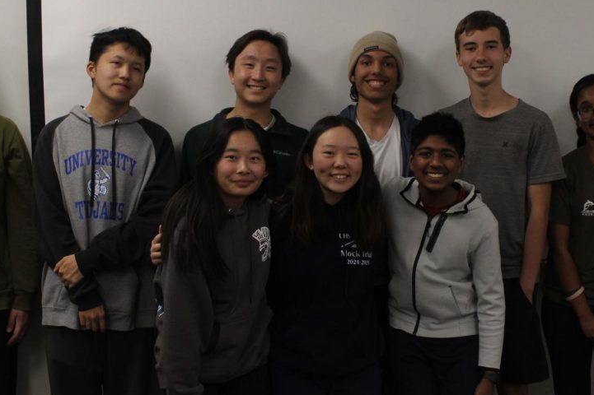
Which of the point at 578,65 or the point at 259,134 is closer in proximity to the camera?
the point at 259,134

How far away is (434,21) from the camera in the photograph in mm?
2260

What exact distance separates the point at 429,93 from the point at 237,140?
0.92 metres

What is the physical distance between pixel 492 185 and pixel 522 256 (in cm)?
27

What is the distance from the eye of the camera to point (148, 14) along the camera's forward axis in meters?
2.30

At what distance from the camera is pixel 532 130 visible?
199cm

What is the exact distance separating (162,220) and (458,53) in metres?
1.15

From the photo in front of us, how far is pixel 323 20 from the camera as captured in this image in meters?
2.29

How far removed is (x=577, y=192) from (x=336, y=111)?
936mm

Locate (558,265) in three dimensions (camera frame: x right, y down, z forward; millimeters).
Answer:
(924, 240, 2072)

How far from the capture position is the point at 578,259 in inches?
81.9

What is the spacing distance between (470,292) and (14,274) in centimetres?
158

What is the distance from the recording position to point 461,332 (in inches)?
70.4

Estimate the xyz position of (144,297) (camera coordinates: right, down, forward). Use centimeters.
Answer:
(-51, 34, 209)

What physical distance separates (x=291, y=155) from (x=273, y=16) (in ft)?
1.87

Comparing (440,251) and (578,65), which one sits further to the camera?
(578,65)

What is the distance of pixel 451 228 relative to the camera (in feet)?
5.86

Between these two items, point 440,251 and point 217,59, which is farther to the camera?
point 217,59

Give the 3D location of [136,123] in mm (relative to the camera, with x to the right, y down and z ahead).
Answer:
(-549, -255, 2113)

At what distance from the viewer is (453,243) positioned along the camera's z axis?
1779 mm

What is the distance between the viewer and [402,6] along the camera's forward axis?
2.26 meters
